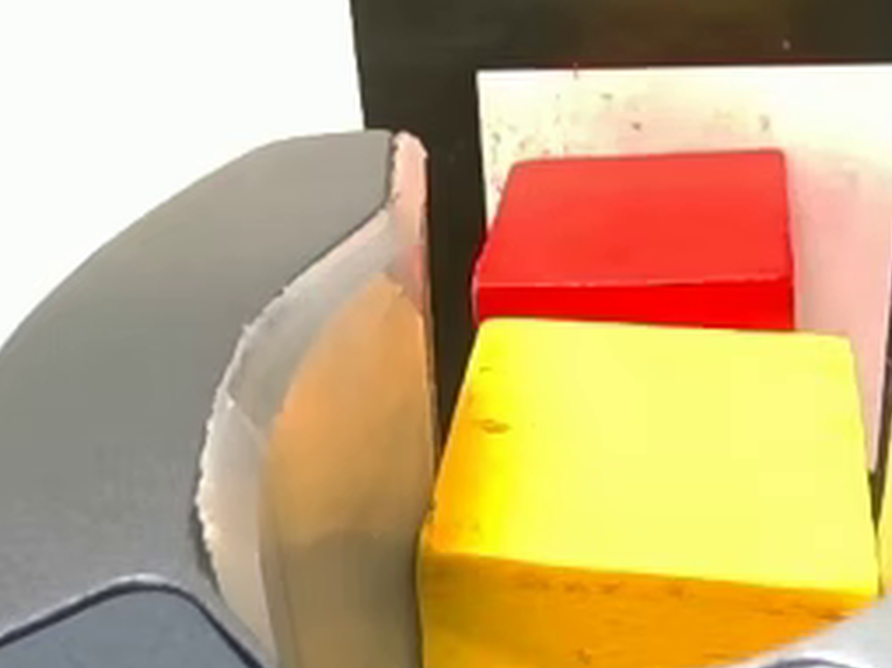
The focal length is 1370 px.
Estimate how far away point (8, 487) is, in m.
0.081
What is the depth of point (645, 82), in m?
0.198
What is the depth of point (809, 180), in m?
0.200
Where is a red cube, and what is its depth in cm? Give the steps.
Pixel: (627, 239)
Endpoints: (487, 239), (792, 239)
Size in the image = 792 - 487 = 305 px
Real size ~ 4.0 cm
Distance from the camera = focal length * real size / size in the image = 1370 * 4.0 / 305 = 18.0 cm
